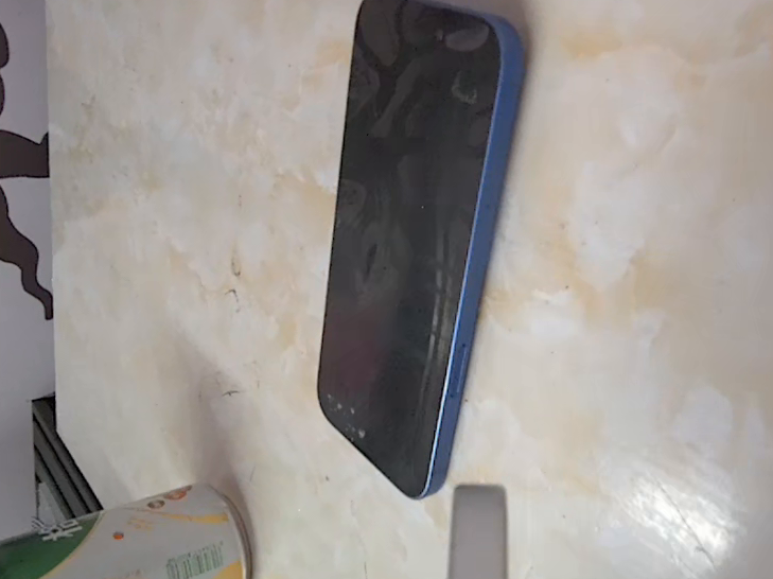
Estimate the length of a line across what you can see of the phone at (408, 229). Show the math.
Real span ≈ 14.4 cm
Edge pixels: (370, 460), (446, 5)
Span in pixels = √((446 - 370)² + (460 - 5)²) = 461 px
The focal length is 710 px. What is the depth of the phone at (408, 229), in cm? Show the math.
Depth = focal length × real span / span in pixels = 710 × 14.4 / 461 = 22.2 cm
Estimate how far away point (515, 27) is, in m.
0.195
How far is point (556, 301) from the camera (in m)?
0.196
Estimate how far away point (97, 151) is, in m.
0.446
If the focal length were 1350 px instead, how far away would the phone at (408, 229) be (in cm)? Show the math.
Depth = focal length × real span / span in pixels = 1350 × 14.4 / 461 = 42.2 cm
